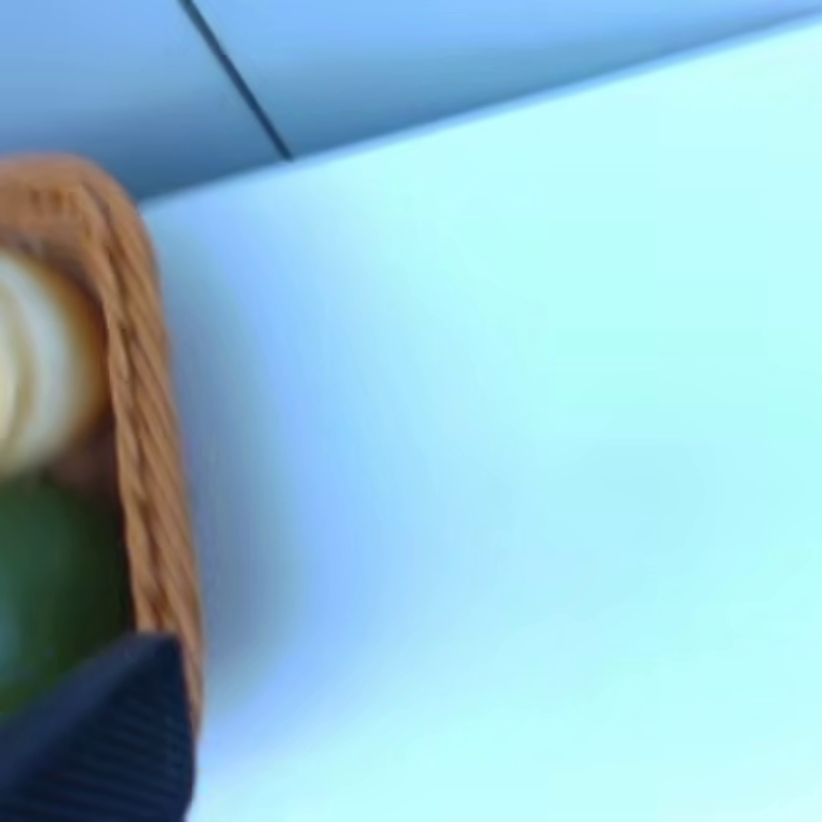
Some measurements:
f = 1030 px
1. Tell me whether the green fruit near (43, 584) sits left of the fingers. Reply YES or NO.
YES
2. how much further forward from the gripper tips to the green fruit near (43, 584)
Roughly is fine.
About 0.14 m, forward only.
